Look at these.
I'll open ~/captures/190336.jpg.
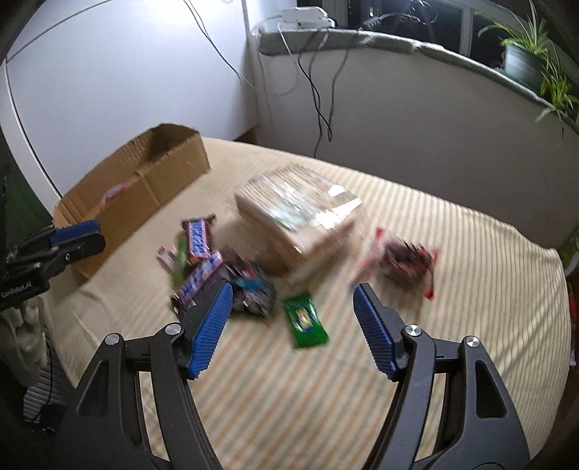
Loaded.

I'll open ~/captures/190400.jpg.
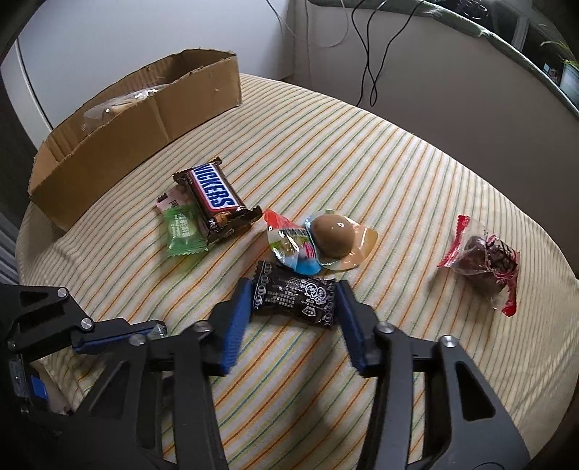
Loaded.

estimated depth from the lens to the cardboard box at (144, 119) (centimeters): 15.2
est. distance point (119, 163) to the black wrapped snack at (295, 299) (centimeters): 19.7
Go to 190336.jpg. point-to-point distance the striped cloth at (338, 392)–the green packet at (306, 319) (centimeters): 6.6
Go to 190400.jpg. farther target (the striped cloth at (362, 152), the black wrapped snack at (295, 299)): striped cloth
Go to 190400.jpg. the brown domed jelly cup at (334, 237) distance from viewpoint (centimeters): 12.9
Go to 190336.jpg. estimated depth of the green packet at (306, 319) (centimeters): 17.0
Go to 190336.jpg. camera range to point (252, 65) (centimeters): 54.6
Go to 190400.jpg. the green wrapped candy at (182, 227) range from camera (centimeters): 13.3
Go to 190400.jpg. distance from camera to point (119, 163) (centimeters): 15.9
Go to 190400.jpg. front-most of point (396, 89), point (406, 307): point (406, 307)
